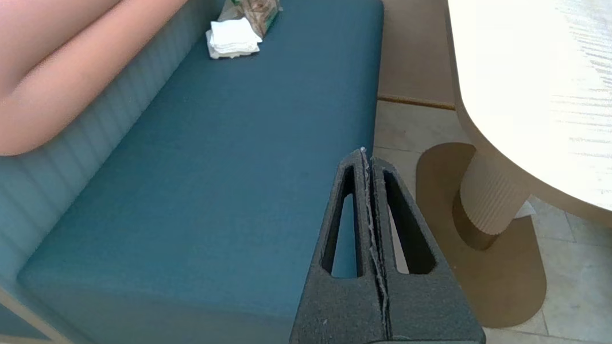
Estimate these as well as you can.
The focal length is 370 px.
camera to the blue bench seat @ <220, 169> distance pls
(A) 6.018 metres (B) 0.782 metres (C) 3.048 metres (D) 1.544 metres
B
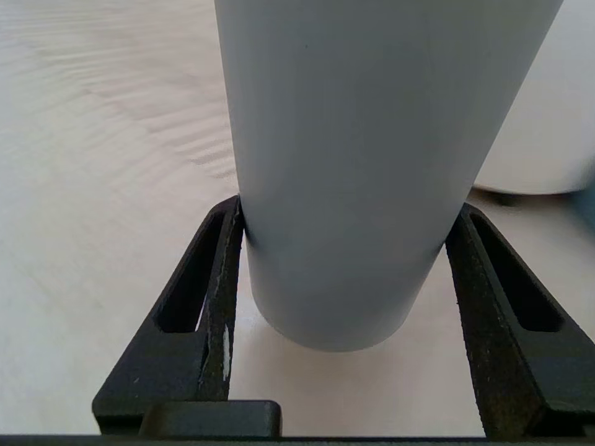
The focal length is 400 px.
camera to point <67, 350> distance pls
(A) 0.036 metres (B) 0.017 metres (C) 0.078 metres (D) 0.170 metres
D
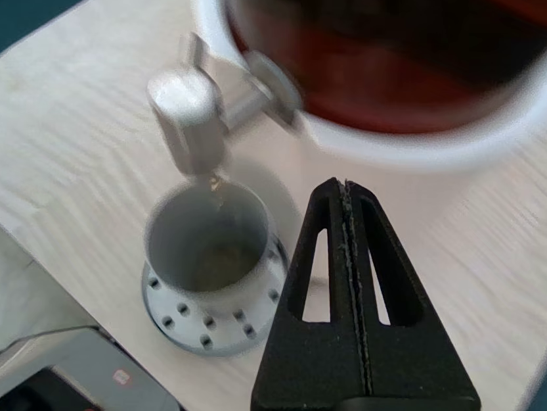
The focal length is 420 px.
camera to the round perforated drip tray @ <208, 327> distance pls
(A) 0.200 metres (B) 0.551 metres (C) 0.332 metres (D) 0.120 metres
C
